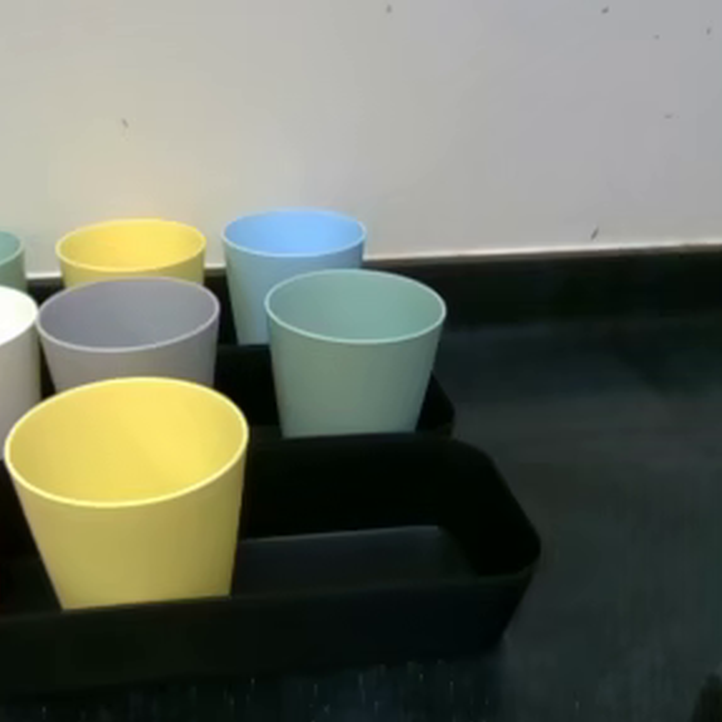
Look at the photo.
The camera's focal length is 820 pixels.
> In this image, is the yellow cup seen at (122, 454) narrower than 30 mm?
no
> Compute the depth of the yellow cup seen at (122, 454) in camera coordinates. Use mm. Leave out the unit.
299
